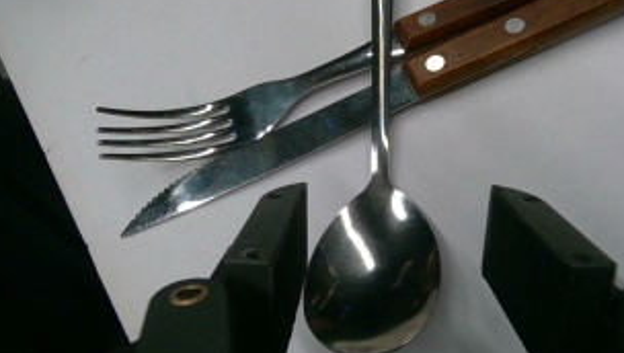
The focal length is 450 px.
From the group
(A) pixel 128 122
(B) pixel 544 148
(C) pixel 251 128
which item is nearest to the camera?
(B) pixel 544 148

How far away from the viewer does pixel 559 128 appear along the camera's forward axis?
125mm

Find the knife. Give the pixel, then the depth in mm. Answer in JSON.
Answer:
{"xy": [411, 93], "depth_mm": 140}

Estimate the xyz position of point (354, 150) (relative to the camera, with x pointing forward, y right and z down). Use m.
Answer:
(0.142, 0.014, -0.008)

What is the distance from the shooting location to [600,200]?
0.11 meters

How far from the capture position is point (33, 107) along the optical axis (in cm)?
19.9

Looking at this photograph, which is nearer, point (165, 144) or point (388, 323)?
point (388, 323)

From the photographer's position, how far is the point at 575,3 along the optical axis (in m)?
0.13

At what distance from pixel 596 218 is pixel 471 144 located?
0.04 m

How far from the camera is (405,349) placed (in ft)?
0.36

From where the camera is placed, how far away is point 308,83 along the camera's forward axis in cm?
15.5

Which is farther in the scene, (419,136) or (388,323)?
(419,136)

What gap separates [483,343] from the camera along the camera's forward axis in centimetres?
10.6

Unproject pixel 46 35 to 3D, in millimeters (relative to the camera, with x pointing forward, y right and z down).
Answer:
(222, -124, -66)

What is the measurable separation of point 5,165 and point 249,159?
192mm

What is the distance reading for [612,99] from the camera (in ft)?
0.41

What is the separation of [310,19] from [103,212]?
0.10 meters
